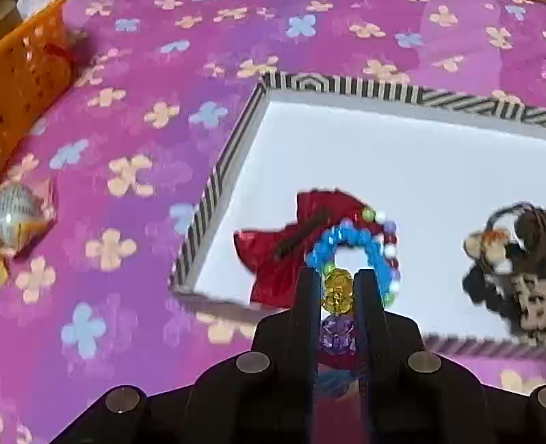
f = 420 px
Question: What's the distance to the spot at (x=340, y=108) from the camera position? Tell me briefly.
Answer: From the lens, the spot at (x=340, y=108) is about 38.4 centimeters away.

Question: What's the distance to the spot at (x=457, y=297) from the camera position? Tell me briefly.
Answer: Looking through the camera, the spot at (x=457, y=297) is about 26.5 centimeters away.

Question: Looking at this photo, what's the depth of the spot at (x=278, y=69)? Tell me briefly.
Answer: The camera sees the spot at (x=278, y=69) at a depth of 44.7 centimeters.

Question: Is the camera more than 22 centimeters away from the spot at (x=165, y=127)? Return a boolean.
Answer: True

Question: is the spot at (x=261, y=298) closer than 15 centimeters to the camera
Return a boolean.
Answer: False

